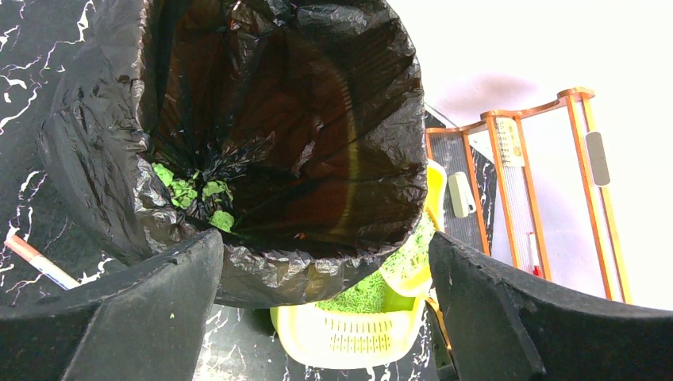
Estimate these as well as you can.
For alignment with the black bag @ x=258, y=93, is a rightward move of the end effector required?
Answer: nope
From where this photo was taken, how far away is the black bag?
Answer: 42.9 cm
